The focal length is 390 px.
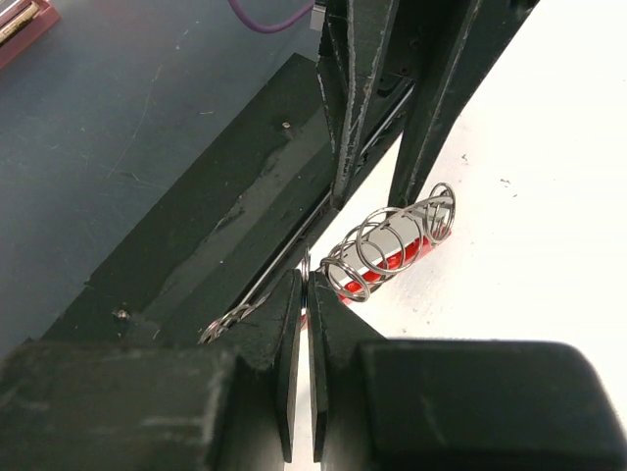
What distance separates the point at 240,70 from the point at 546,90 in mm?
325

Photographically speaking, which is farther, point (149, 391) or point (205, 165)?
point (205, 165)

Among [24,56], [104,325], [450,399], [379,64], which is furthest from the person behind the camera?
[24,56]

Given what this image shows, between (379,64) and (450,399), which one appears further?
(379,64)

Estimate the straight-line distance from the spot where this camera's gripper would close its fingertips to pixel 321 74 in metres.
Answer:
0.093

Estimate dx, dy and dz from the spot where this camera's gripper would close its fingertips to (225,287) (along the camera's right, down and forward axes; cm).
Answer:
(-7.4, 2.9, 19.7)

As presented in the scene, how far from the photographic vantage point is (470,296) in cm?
31.8

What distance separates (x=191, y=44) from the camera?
467mm

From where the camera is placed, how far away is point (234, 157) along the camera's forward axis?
396 millimetres

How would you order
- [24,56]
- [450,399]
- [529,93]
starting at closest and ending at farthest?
[450,399] → [529,93] → [24,56]

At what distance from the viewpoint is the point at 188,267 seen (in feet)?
1.173

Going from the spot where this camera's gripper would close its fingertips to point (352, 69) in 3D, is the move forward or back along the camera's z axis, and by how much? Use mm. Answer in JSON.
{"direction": "back", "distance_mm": 22}

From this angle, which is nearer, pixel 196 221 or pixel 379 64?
pixel 379 64

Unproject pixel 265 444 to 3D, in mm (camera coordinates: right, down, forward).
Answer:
(-7, 34, 62)

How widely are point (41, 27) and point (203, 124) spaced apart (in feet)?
0.938

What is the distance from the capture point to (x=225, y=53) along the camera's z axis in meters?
0.454

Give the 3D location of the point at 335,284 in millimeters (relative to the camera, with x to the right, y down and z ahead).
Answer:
(9, 18, 142)

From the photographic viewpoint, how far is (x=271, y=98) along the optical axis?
41.9cm

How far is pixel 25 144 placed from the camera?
1.433ft

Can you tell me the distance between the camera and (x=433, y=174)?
1.194 ft

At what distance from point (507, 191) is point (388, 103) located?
0.483 ft

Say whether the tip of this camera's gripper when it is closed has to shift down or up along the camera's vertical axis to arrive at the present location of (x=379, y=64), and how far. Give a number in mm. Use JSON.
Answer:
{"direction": "up", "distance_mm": 75}

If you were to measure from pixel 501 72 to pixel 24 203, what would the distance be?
523 millimetres

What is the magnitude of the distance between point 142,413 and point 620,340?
369 mm

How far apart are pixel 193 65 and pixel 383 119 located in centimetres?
23.6

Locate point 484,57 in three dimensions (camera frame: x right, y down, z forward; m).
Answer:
(0.056, -0.057, 0.123)

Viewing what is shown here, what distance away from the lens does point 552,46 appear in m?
0.402
